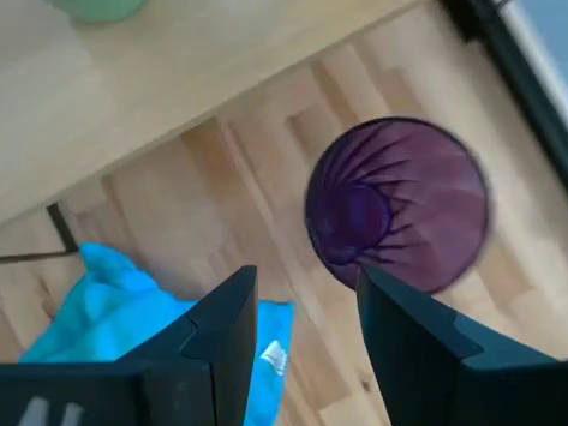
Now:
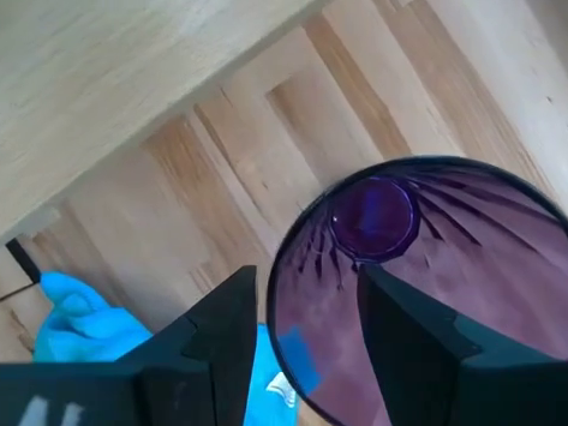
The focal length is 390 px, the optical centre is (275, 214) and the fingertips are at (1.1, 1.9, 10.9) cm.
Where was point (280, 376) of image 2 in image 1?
[274, 344]
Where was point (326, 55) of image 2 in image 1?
[330, 98]
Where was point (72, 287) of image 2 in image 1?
[108, 252]
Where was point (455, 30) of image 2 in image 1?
[421, 93]
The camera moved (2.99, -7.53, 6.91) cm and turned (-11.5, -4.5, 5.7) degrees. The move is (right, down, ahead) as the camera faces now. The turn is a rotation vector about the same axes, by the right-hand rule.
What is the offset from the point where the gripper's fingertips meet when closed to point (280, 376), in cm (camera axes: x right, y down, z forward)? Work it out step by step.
In image 1: (274, 344)
Lens distortion: small
Corrected for the turn = (274, 344) rotated by (11.5, 4.5, -5.7) degrees = (313, 260)
Shift in y = 260 - 376 = -116 px
Pixels from centre = 260 - 214 = 46 px
Depth = (focal length · move down - pixels from centre · move ahead) / shift = (390 · (-7.53) - 46 · 6.91) / (-116) = (-2936.7 - 317.86) / (-116) = -3254.56 / (-116) = 28.1 cm
Right of the camera = (x - centre x) · depth / focal length = (280 - 275) · 28.1 / 390 = 0.4 cm
Down from the camera = (y - centre y) · depth / focal length = (376 - 214) · 28.1 / 390 = 11.7 cm
Offset = (right, down, depth) - fingertips = (0.4, 11.7, 28.1) - (1.1, 1.9, 10.9) = (-0.7, 9.8, 17.2) cm
Between the fingers? no
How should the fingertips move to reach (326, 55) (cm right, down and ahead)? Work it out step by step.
In image 1: (330, 98)
Lens distortion: small
Corrected for the turn = (330, 98) rotated by (11.5, 4.5, -5.7) degrees = (351, -3)
Shift in y = -3 - 55 = -58 px
Pixels from centre = -3 - 214 = -217 px
Depth = (focal length · move down - pixels from centre · move ahead) / shift = (390 · (-7.53) - (-217) · 6.91) / (-58) = (-2936.7 - (-1499.47)) / (-58) = -1437.23 / (-58) = 24.8 cm
Right of the camera = (x - centre x) · depth / focal length = (326 - 275) · 24.8 / 390 = 3.2 cm
Down from the camera = (y - centre y) · depth / focal length = (55 - 214) · 24.8 / 390 = -10.1 cm
Offset = (right, down, depth) - fingertips = (3.2, -10.1, 24.8) - (1.1, 1.9, 10.9) = (2.1, -12.0, 13.9) cm
Between the fingers? no
